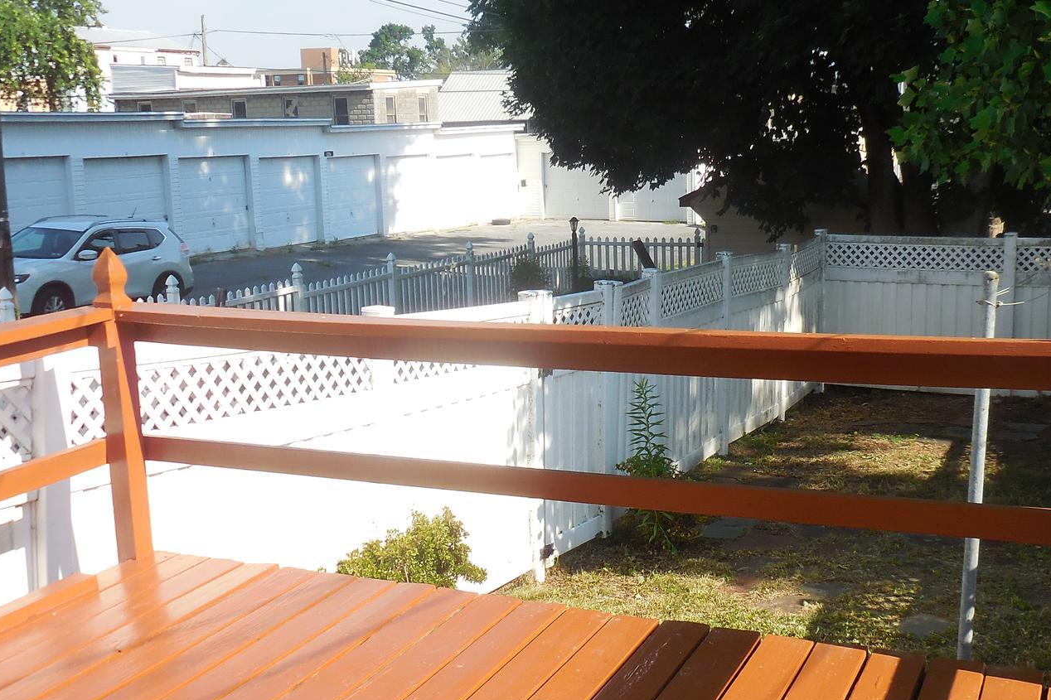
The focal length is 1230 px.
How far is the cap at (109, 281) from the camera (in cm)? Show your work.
Edge pixels: (110, 247), (110, 308)
Real size ~ 20.0 cm
Size in the image = 308 - 247 = 61 px
Distance from the camera = focal length * real size / size in the image = 1230 * 20.0 / 61 = 403.3 cm
